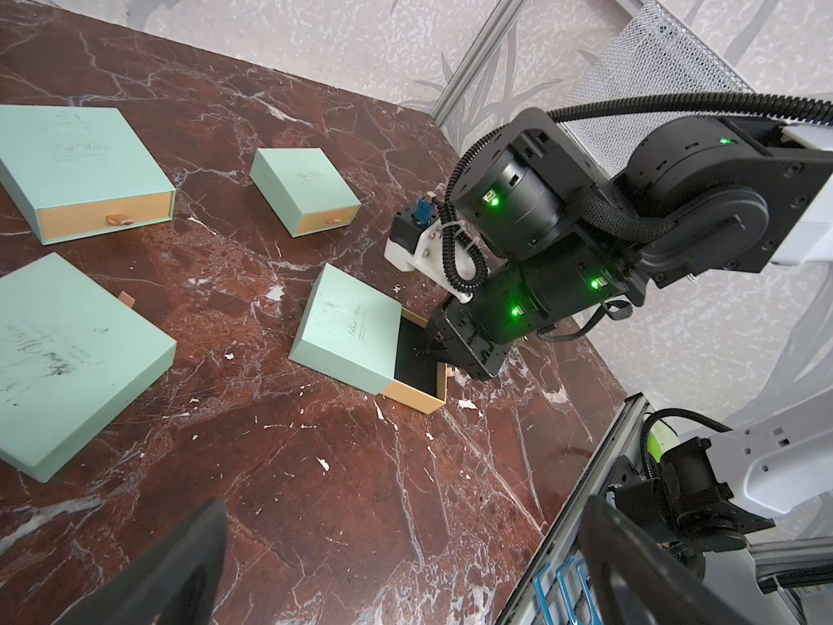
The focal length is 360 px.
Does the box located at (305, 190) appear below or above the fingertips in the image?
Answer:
Above.
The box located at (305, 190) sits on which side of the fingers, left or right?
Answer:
Left.
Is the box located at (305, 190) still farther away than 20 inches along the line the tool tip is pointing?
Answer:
No.
